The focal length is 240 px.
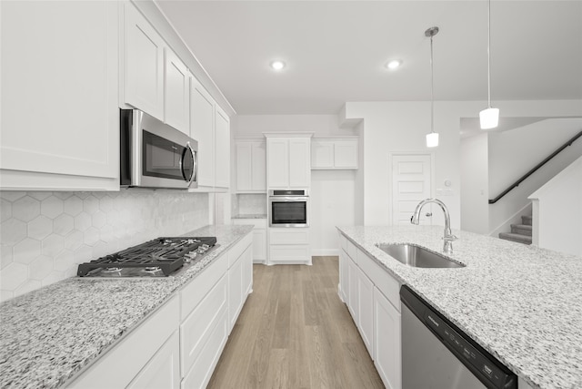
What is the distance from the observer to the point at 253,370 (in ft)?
5.95

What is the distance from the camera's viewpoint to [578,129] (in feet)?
18.9

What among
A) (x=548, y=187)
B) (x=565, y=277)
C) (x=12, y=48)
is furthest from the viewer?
(x=548, y=187)

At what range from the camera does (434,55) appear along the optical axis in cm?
290

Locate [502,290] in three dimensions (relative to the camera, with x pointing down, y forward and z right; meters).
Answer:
(0.40, 1.01, 0.88)

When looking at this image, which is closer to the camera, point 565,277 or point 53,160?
point 53,160

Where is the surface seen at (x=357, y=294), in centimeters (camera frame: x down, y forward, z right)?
(87, 210, 58)

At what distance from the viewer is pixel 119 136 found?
3.67 ft

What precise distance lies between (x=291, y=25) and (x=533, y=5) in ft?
7.06

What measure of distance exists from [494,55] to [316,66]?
6.97 ft

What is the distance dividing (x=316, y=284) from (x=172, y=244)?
2.30 m

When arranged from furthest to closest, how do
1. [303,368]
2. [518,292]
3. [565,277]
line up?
[303,368] > [565,277] > [518,292]

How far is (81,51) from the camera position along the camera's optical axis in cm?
89

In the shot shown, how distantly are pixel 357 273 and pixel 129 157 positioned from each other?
186 cm

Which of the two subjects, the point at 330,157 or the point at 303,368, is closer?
the point at 303,368

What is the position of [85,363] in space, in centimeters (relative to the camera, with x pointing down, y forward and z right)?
(43, 62, -53)

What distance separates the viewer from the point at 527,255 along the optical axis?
1532 mm

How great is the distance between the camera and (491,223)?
5.97 m

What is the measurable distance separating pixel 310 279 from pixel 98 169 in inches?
129

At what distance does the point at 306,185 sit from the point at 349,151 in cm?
112

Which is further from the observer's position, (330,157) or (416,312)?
(330,157)

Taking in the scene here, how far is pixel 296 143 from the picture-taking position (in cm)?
445

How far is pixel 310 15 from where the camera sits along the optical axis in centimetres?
221
